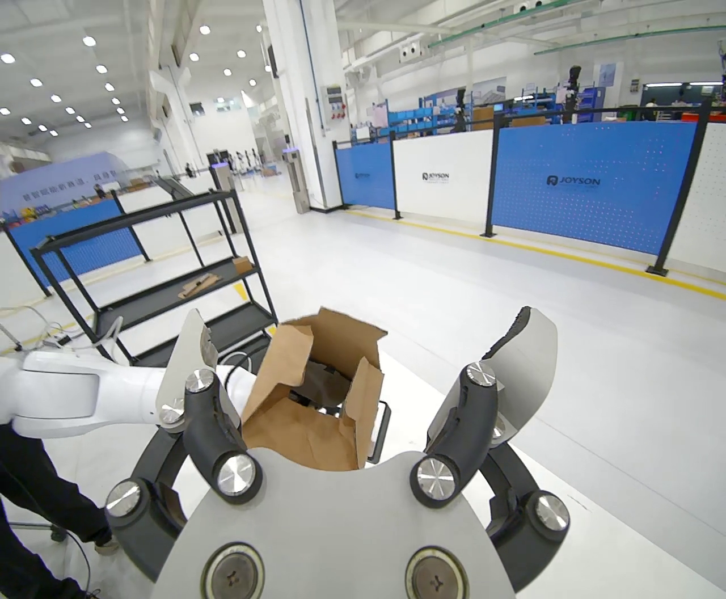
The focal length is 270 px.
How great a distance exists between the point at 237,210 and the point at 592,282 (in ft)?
7.903

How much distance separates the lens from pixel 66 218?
286.7 centimetres

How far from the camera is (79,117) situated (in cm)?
430.8

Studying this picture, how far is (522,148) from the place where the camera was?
225.8 centimetres

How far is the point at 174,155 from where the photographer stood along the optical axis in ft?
16.415

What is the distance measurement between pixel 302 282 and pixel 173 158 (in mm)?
4497

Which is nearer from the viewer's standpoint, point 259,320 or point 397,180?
point 259,320

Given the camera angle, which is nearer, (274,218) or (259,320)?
(259,320)

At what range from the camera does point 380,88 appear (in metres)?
5.061

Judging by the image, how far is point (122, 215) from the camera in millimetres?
1149

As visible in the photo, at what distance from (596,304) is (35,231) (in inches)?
198.79

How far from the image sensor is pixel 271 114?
5.018 meters

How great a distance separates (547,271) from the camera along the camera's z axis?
2.017 m

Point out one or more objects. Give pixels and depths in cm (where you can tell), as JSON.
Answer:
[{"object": "table", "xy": [412, 395], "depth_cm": 61.0}, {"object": "carton", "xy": [295, 431]}, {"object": "black shelf rack", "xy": [169, 271]}]

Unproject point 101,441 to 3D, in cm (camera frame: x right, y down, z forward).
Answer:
(-128.1, 77.8, 141.4)

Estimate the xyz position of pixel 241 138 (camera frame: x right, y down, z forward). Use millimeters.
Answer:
(-1947, -2989, 5143)

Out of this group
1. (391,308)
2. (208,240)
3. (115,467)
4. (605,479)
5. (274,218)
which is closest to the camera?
(605,479)

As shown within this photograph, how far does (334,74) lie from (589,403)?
453.3 centimetres
